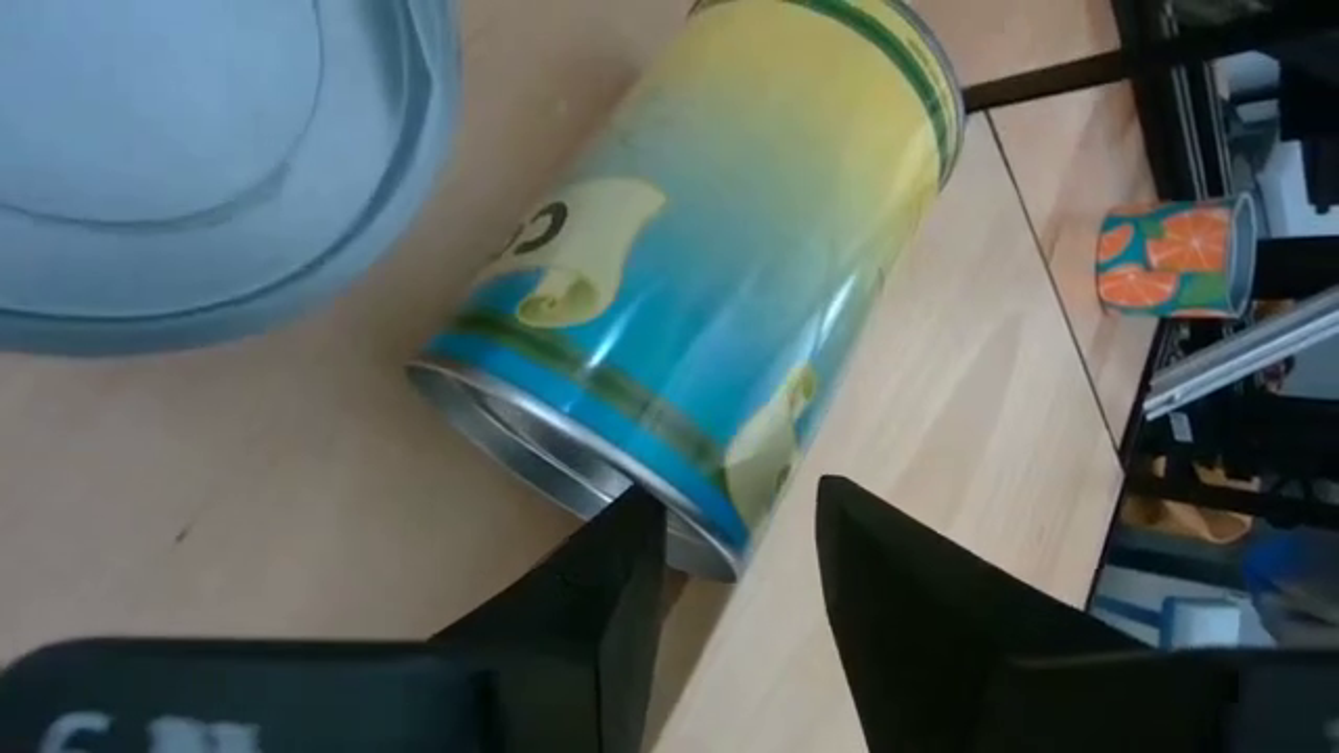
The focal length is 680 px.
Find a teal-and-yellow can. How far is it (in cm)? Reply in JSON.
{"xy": [634, 358], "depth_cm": 9.2}
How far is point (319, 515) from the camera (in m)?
0.124
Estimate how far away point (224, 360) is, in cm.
11.2
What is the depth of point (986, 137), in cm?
18.3
